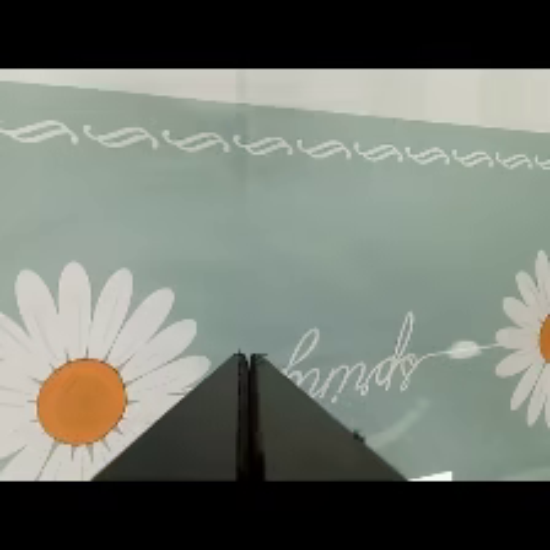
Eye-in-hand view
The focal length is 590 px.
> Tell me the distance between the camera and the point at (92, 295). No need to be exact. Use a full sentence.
The point at (92, 295) lies at roughly 0.26 m from the camera.
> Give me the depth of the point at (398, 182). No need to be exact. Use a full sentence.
The point at (398, 182) is at a depth of 0.33 m.
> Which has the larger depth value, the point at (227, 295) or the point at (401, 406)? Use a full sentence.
Of the point at (227, 295) and the point at (401, 406), the one with the larger depth is the point at (401, 406).
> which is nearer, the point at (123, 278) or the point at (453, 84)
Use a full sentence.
In this photo, of the point at (123, 278) and the point at (453, 84), the one closer to the camera is the point at (123, 278).
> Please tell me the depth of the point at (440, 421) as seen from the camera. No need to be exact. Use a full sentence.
In camera coordinates, the point at (440, 421) has a depth of 0.36 m.
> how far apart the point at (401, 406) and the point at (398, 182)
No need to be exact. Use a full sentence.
The distance of the point at (401, 406) from the point at (398, 182) is about 0.13 m.
